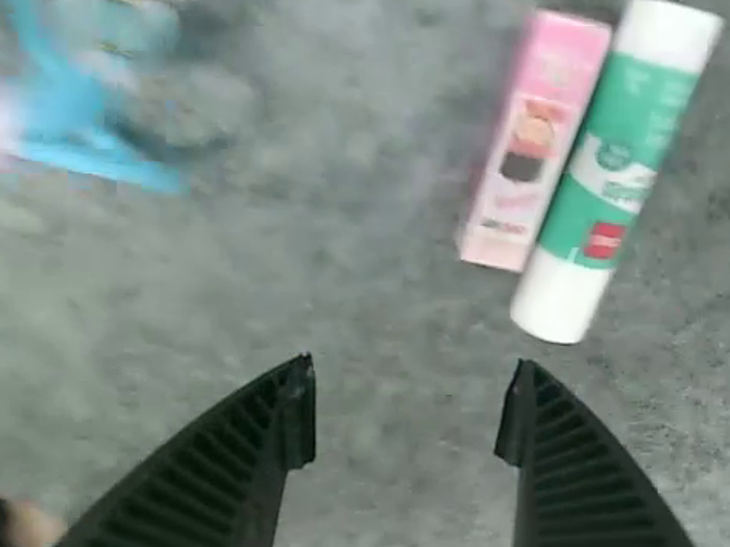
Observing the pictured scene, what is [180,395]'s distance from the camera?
205mm

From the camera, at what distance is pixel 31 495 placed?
0.729ft

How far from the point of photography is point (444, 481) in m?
0.217

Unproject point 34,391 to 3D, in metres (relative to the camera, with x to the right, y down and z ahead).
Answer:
(-0.097, 0.035, 0.206)

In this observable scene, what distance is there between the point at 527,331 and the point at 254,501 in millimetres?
114

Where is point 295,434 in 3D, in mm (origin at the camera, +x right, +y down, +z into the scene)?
(-12, 28, 121)

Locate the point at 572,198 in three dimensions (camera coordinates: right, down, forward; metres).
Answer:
(0.050, -0.018, 0.165)

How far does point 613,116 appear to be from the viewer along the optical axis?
156mm

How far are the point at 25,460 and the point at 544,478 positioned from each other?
17.8 cm

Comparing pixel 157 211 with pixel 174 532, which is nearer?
pixel 174 532

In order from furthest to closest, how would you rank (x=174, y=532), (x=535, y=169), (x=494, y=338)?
(x=494, y=338) → (x=535, y=169) → (x=174, y=532)

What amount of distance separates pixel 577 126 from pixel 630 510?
0.096 metres

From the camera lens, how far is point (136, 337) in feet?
0.650

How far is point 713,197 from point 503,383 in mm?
75

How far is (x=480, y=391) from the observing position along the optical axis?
20.2cm

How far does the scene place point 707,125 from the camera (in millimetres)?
170

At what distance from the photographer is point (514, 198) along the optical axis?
0.167m

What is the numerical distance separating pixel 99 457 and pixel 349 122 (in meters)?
0.129

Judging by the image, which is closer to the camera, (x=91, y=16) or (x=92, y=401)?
(x=91, y=16)

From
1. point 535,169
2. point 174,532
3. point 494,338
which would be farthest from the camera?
point 494,338

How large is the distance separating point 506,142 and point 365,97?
1.43 inches

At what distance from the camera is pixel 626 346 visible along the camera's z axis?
19.5cm

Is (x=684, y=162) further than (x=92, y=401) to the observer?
No
